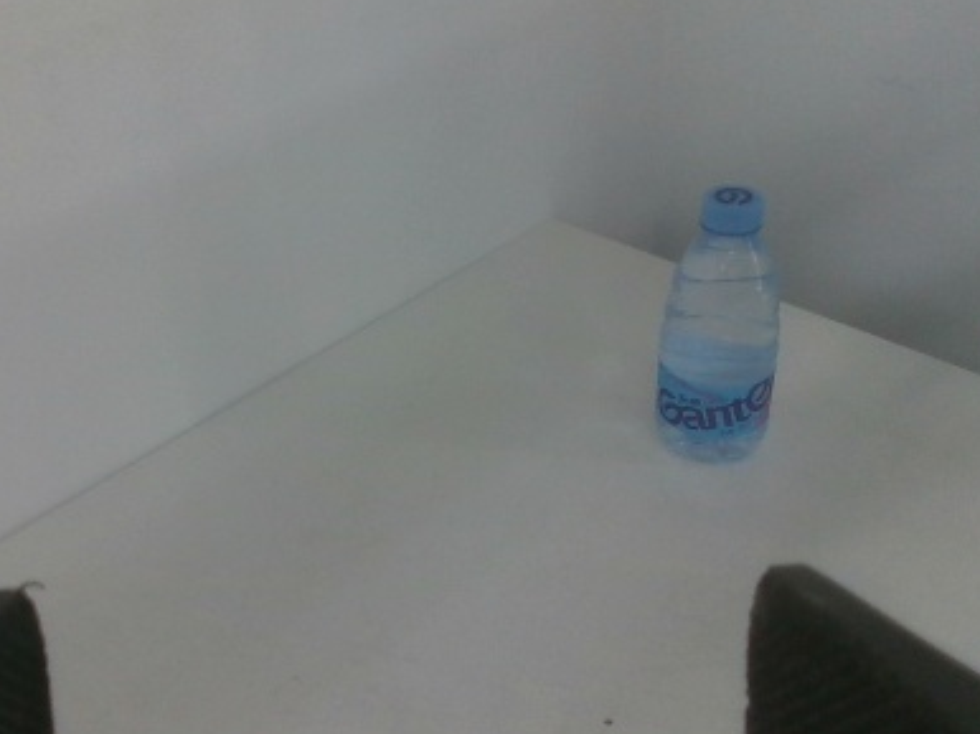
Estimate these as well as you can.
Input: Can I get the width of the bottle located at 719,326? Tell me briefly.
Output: For the bottle located at 719,326, the width is 60 mm.
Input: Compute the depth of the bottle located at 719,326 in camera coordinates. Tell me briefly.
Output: The z-distance from the camera to the bottle located at 719,326 is 618 mm.
